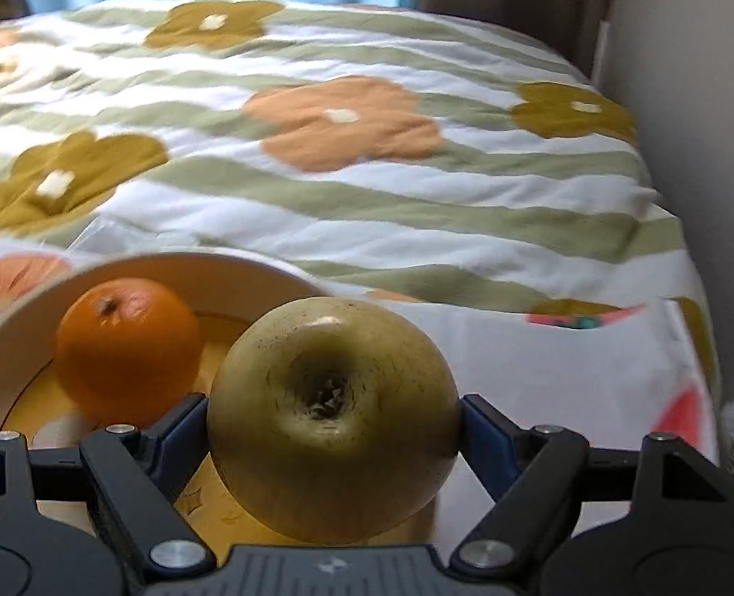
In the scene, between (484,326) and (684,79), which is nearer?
(484,326)

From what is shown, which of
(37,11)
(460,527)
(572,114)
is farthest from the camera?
(37,11)

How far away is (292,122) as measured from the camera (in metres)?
0.709

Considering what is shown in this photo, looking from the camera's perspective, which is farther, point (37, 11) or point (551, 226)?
point (37, 11)

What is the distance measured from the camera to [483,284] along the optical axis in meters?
0.524

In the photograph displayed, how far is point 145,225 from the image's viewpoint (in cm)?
53.7

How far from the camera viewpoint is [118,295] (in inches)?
7.29

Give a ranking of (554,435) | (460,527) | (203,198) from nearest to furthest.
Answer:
(554,435)
(460,527)
(203,198)

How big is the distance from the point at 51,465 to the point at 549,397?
0.213 m

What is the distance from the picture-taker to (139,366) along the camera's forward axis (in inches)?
6.91

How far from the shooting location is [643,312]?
0.249m

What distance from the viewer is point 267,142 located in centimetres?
67.2

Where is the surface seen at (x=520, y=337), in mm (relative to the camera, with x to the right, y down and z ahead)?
(79, 20, 262)

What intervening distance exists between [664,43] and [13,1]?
1.799m

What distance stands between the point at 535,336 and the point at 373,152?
480 mm

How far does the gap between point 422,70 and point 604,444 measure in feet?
2.600

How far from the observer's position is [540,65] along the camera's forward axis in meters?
0.966

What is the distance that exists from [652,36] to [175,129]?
3.145 ft

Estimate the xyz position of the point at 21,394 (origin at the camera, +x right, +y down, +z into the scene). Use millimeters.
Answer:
(-156, 45, 198)

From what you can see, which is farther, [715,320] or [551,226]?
[715,320]

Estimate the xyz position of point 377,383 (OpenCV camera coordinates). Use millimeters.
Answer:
(2, 18, 113)

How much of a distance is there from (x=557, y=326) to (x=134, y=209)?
0.477m

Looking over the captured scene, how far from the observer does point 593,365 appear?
246 mm
